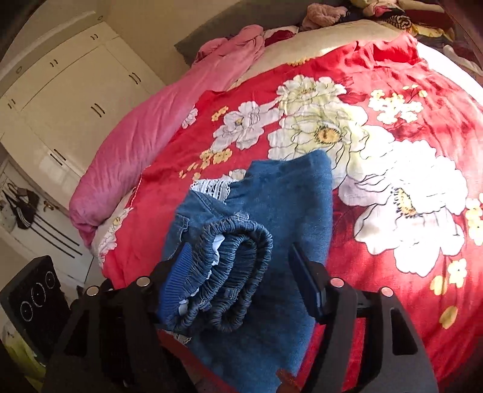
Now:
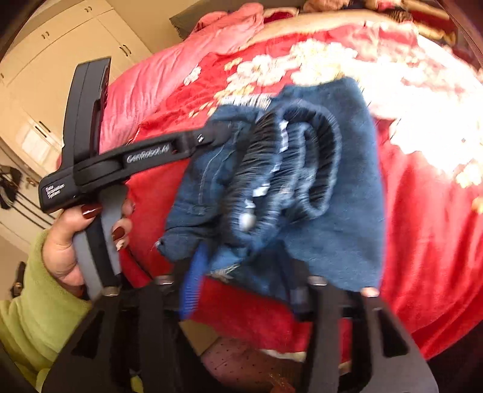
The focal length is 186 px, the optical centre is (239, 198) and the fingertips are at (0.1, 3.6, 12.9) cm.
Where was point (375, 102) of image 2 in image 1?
[348, 182]
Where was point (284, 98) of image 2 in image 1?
[244, 185]
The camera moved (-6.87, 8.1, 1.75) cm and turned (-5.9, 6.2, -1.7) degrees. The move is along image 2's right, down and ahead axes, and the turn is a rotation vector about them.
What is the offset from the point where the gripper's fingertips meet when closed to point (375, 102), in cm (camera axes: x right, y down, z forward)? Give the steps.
In image 1: (348, 182)
Lens distortion: too large to triangulate
Depth by eye ≈ 15.7 cm
Right of the camera ≈ 16.5 cm
Down from the camera ≈ -11.6 cm
Offset = (right, down, depth) − fingertips = (16.5, -11.6, 15.7) − (0.1, 3.6, 12.9) = (16.4, -15.2, 2.8) cm
Would closing now pinch that exact spot? no
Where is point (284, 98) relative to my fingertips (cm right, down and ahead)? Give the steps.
In image 1: (244, 185)
Lens distortion: too large to triangulate
Depth by eye ≈ 18.8 cm
Right of the camera ≈ 5.1 cm
Down from the camera ≈ -11.6 cm
Offset = (right, down, depth) − fingertips = (5.1, -11.6, 18.8) − (0.1, 3.6, 12.9) = (5.0, -15.2, 5.9) cm
Would closing now pinch that exact spot? no
